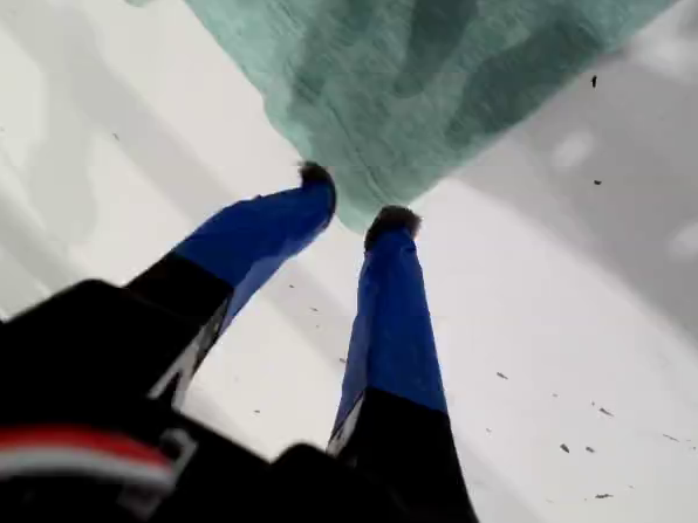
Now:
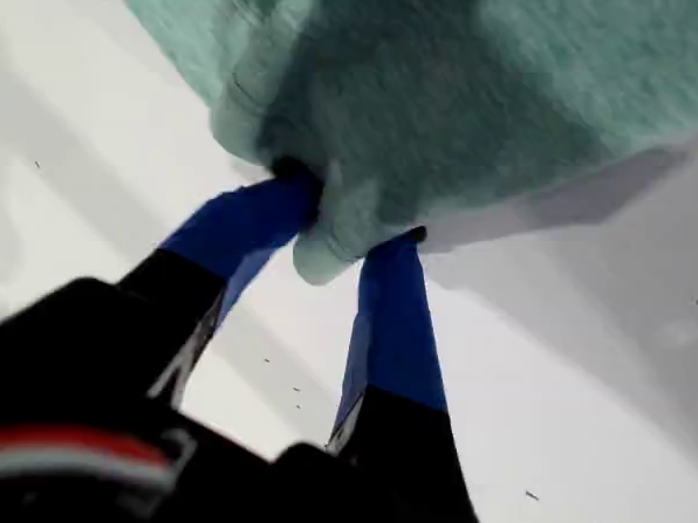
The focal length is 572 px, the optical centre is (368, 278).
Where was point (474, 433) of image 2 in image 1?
[465, 329]
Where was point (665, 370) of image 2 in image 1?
[609, 239]
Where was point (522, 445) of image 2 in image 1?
[505, 334]
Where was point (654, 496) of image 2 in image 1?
[615, 367]
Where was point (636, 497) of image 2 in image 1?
[601, 371]
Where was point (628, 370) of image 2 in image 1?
[581, 244]
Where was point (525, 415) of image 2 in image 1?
[504, 304]
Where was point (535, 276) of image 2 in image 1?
[502, 167]
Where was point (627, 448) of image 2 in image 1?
[588, 322]
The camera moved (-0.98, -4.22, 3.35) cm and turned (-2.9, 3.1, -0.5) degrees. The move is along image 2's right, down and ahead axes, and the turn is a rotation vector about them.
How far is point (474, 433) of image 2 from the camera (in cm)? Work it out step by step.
Match in image 1: (465, 329)
Lens distortion: small
Corrected for the turn = (465, 329) rotated by (2.9, -3.1, 0.5) degrees = (433, 300)
Disparity in y = 300 − 433 = -133 px
Pixels from centre = 300 − 278 = 22 px
Depth = (focal length × move down − pixels from centre × move ahead) ÷ disparity = (572 × (-4.22) − 22 × 3.35) ÷ (-133) = (-2413.84 − 73.7) ÷ (-133) = -2487.54 ÷ (-133) = 18.7 cm
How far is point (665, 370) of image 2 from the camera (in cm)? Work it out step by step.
Match in image 1: (609, 239)
Lens distortion: small
Corrected for the turn = (609, 239) rotated by (2.9, -3.1, 0.5) degrees = (575, 213)
Disparity in y = 213 − 370 = -157 px
Pixels from centre = 213 − 278 = -65 px
Depth = (focal length × move down − pixels from centre × move ahead) ÷ disparity = (572 × (-4.22) − (-65) × 3.35) ÷ (-157) = (-2413.84 − (-217.75)) ÷ (-157) = -2196.09 ÷ (-157) = 14.0 cm
